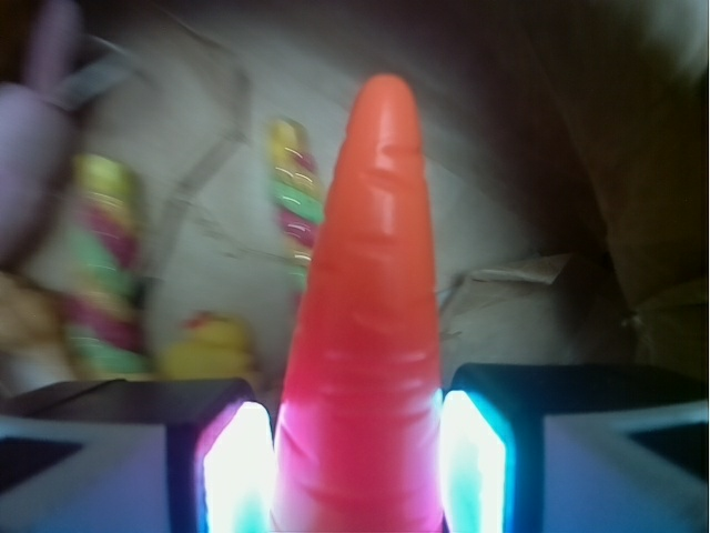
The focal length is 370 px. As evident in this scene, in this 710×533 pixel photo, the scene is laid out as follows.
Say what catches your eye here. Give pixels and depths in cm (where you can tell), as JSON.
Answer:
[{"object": "rope toy", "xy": [292, 200]}, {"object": "yellow rubber duck", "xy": [210, 347], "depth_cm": 12.3}, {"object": "carrot", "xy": [362, 333]}]

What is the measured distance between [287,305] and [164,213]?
5.8 centimetres

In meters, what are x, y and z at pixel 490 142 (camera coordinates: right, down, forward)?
(0.057, -0.048, 0.134)

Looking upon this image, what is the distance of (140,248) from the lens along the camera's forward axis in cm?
12.9

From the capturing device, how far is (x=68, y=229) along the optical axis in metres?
0.132

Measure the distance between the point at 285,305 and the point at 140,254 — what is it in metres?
0.056

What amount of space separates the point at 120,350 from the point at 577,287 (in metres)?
0.176

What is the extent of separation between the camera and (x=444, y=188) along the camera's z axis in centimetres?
14.0

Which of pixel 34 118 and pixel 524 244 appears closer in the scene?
pixel 34 118

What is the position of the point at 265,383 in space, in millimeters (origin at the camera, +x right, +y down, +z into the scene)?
(-28, 44, 143)

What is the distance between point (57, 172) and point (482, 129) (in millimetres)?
152

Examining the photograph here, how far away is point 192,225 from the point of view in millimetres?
136

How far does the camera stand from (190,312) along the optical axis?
13.9 cm

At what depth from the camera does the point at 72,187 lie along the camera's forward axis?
0.429 ft

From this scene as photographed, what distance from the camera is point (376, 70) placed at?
129mm

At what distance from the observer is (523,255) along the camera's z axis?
145 millimetres
